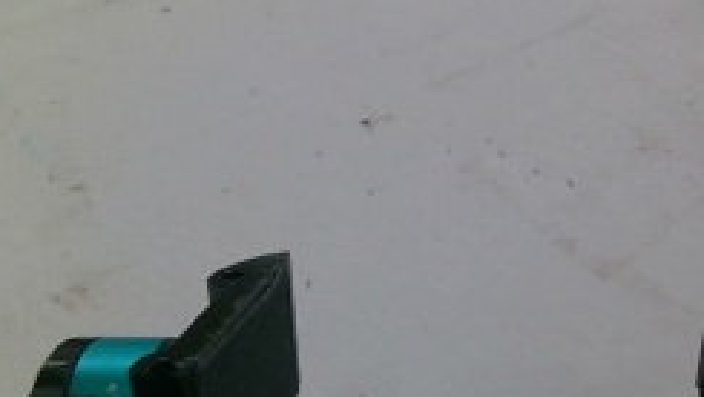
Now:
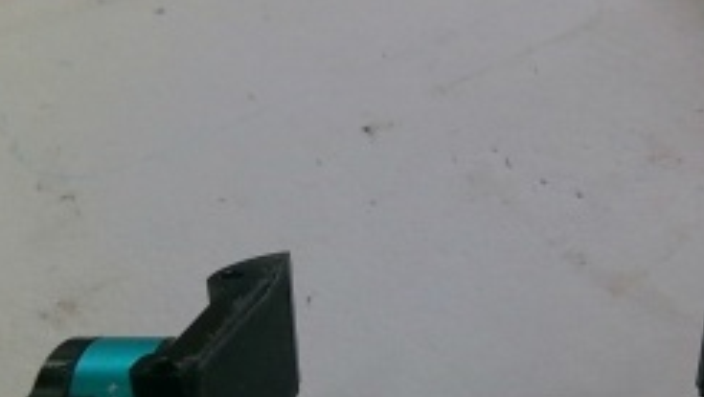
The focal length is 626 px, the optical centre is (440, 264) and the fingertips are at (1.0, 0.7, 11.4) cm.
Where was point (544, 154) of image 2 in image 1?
[536, 145]
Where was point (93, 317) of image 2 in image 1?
[103, 301]
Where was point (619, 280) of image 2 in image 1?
[607, 264]
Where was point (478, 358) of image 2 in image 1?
[470, 338]
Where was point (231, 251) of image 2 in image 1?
[234, 238]
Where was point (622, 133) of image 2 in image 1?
[612, 125]
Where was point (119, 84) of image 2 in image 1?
[126, 80]
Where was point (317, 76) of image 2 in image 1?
[318, 71]
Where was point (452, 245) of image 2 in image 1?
[446, 232]
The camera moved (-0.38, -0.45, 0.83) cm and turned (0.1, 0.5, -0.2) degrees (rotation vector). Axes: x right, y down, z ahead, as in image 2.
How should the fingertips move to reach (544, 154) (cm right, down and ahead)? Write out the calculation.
Same point in image 1: (536, 145)
Lens distortion: small
With the camera's turn undone = (536, 145) rotated by (-0.1, -0.5, 0.2) degrees = (531, 147)
Shift in x = 531 - 544 = -13 px
Pixels from centre = 531 - 440 = 91 px
Depth = (focal length * move right - pixels from centre * move ahead) / shift = (626 * (-0.38) - 91 * 0.83) / (-13) = (-237.88 - 75.53) / (-13) = -313.41 / (-13) = 24.1 cm
Right of the camera = (x - centre x) * depth / focal length = (544 - 440) * 24.1 / 626 = 4.0 cm
Down from the camera = (y - centre y) * depth / focal length = (154 - 264) * 24.1 / 626 = -4.2 cm
From the fingertips = (right, down, depth) - fingertips = (4.0, -4.2, 24.1) - (1.0, 0.7, 11.4) = (3.0, -4.9, 12.7) cm
Between the fingers? no
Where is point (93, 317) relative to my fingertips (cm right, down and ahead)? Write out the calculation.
Same point in image 1: (103, 301)
Lens distortion: small
With the camera's turn undone = (103, 301) rotated by (-0.1, -0.5, 0.2) degrees = (96, 301)
Shift in y = 301 - 317 = -16 px
Pixels from centre = 301 - 264 = 37 px
Depth = (focal length * move down - pixels from centre * move ahead) / shift = (626 * (-0.45) - 37 * 0.83) / (-16) = (-281.7 - 30.71) / (-16) = -312.41 / (-16) = 19.5 cm
Right of the camera = (x - centre x) * depth / focal length = (93 - 440) * 19.5 / 626 = -10.8 cm
Down from the camera = (y - centre y) * depth / focal length = (317 - 264) * 19.5 / 626 = 1.7 cm
From the fingertips = (right, down, depth) - fingertips = (-10.8, 1.7, 19.5) - (1.0, 0.7, 11.4) = (-11.8, 1.0, 8.1) cm
Between the fingers? no
